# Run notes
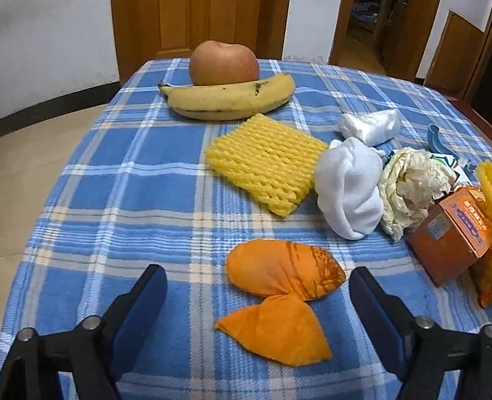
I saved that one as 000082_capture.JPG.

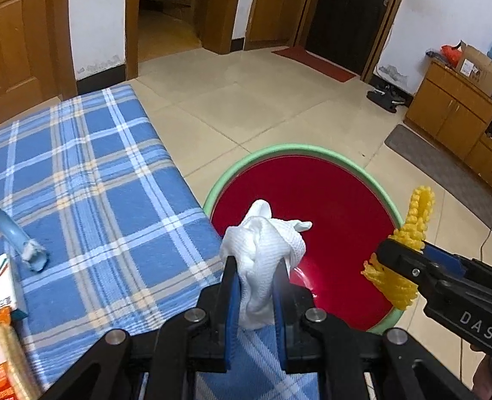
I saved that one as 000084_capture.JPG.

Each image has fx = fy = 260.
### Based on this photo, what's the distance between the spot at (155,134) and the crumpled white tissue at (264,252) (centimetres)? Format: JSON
{"result_cm": 22.5}

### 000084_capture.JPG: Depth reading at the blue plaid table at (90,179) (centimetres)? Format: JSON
{"result_cm": 22.3}

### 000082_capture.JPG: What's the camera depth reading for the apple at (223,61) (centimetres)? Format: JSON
{"result_cm": 23.1}

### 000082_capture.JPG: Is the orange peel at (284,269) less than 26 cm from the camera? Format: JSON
{"result": true}

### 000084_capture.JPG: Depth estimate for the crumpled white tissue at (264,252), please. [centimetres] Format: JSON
{"result_cm": 10.6}

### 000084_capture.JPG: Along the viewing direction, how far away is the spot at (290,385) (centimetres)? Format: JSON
{"result_cm": 13.9}

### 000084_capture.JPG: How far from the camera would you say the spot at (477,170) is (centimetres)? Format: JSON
{"result_cm": 134.2}

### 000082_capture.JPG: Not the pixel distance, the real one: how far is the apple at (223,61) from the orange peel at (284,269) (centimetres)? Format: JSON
{"result_cm": 20.3}

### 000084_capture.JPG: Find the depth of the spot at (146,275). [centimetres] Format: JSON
{"result_cm": 17.7}

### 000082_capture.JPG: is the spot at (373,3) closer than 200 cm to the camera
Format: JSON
{"result": false}

